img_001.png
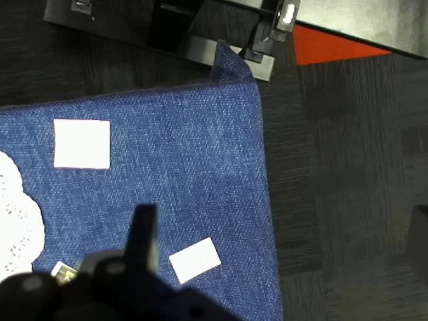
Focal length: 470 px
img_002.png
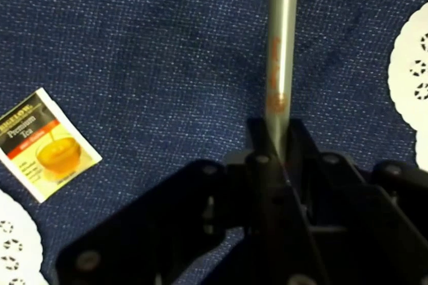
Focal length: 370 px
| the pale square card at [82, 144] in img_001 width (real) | 6.5 cm. |
